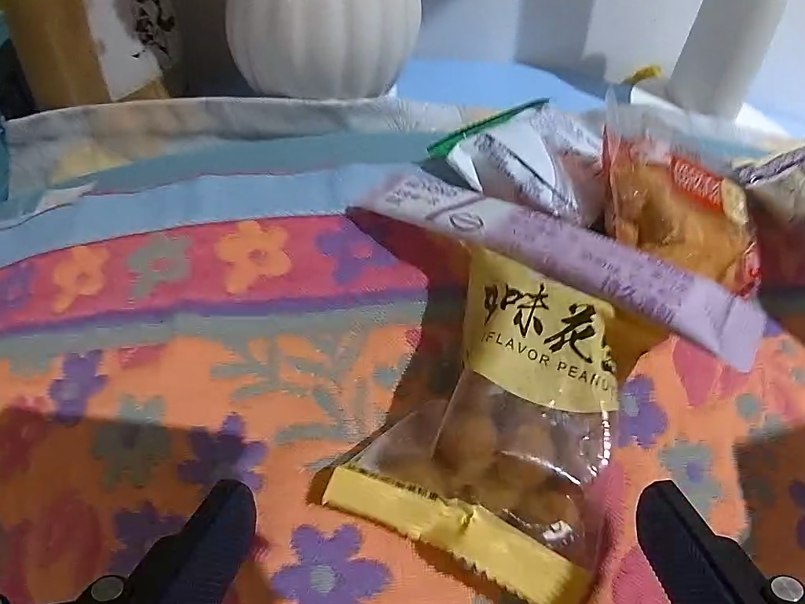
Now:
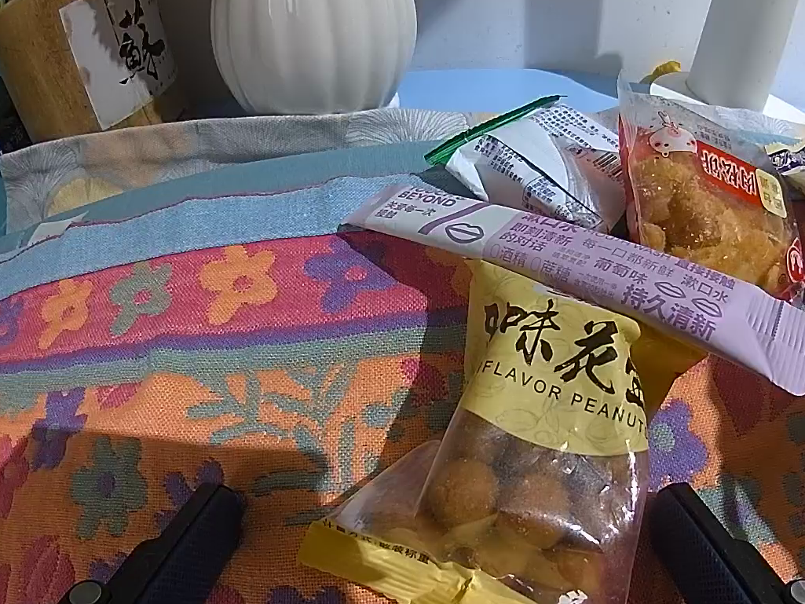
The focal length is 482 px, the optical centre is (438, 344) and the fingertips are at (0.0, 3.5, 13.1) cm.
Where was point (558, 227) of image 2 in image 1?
[547, 222]
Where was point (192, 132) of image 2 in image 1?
[202, 108]
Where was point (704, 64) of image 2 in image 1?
[684, 73]
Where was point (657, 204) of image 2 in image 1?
[633, 206]
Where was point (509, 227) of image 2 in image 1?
[505, 220]
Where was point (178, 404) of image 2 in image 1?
[201, 365]
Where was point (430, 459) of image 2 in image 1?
[440, 413]
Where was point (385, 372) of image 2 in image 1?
[391, 340]
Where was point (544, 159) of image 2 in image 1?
[535, 158]
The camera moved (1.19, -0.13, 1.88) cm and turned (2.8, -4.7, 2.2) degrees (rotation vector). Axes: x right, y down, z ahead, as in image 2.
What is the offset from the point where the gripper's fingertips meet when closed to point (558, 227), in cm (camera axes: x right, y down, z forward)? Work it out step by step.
In image 1: (547, 222)
Lens distortion: small
Corrected for the turn = (547, 222) rotated by (-2.8, 4.7, -2.2) degrees = (584, 240)
Shift in x = 584 - 558 = 26 px
Pixels from centre = 584 - 438 = 146 px
Depth = (focal length * move right - pixels from centre * move ahead) / shift = (482 * 1.19 - 146 * 1.88) / 26 = (573.58 - 274.48) / 26 = 299.1 / 26 = 11.5 cm
Right of the camera ≈ 3.0 cm
Down from the camera ≈ -2.9 cm
Offset = (right, down, depth) - fingertips = (3.0, -2.9, 11.5) - (0.0, 3.5, 13.1) = (3.0, -6.4, -1.6) cm
Is that point where the fingertips would close? no
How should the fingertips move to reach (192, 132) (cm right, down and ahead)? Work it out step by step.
In image 1: (202, 108)
Lens distortion: noticeable, but triangulation still works here
Corrected for the turn = (202, 108) rotated by (-2.8, 4.7, -2.2) degrees = (246, 152)
Shift in x = 246 - 192 = 54 px
Pixels from centre = 246 - 438 = -192 px
Depth = (focal length * move right - pixels from centre * move ahead) / shift = (482 * 1.19 - (-192) * 1.88) / 54 = (573.58 - (-360.96)) / 54 = 934.54 / 54 = 17.3 cm
Right of the camera ≈ -10.6 cm
Down from the camera ≈ -9.1 cm
Offset = (right, down, depth) - fingertips = (-10.6, -9.1, 17.3) - (0.0, 3.5, 13.1) = (-10.6, -12.6, 4.2) cm
Is that point where the fingertips would close? no
